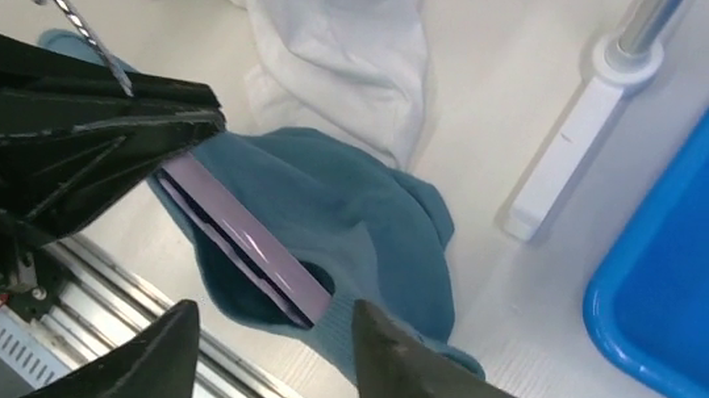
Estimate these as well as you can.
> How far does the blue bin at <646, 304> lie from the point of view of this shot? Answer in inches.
16.9
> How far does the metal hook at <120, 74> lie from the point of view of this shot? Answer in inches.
7.0
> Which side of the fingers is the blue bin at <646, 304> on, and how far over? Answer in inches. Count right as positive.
+12.0
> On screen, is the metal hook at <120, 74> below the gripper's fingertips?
no
